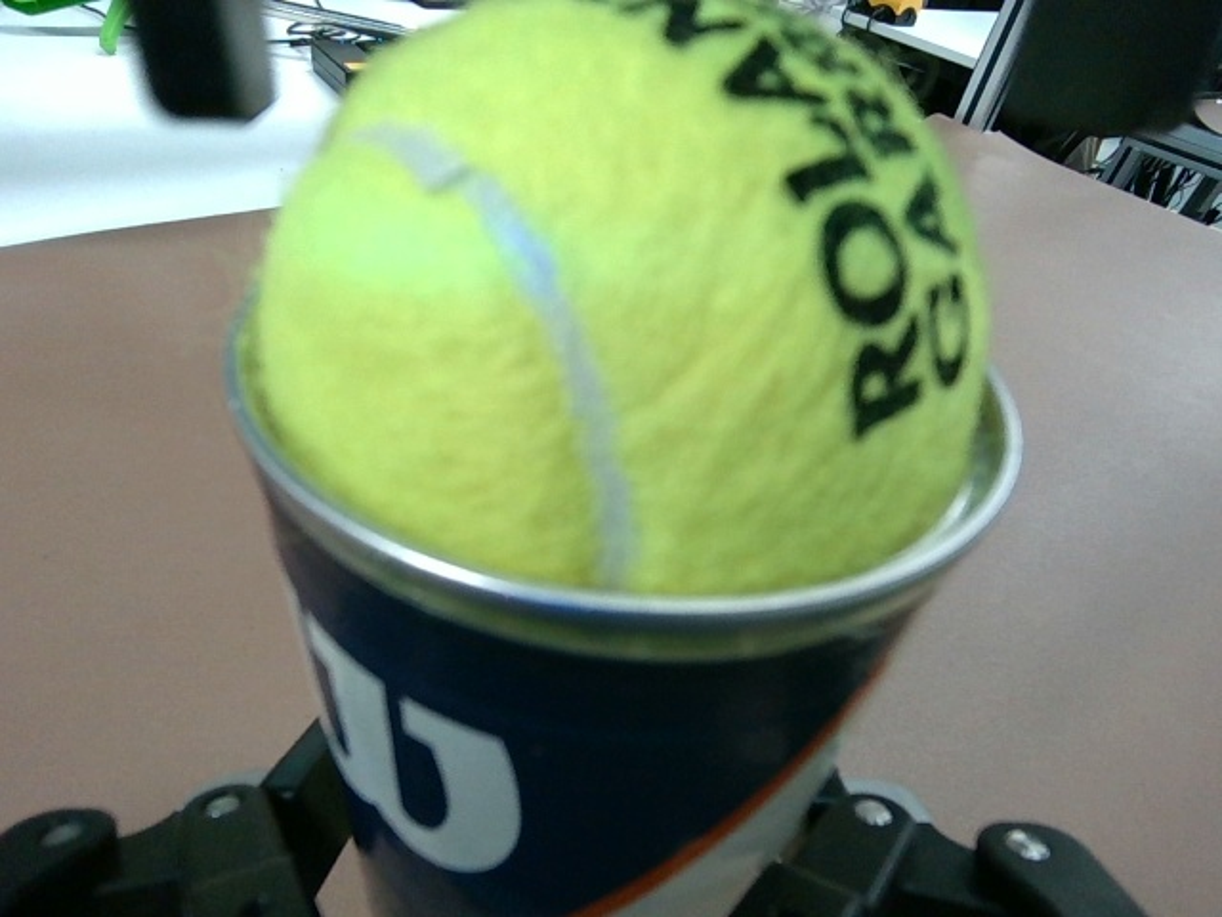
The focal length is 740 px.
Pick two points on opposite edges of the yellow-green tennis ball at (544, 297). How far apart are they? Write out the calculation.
Physical size ≈ 7.3 cm
Endpoints: (258, 297), (984, 297)
Size in the image = 984 - 258 = 726 px
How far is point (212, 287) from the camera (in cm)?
43.7
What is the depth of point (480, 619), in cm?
6.6
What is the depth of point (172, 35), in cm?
16.4
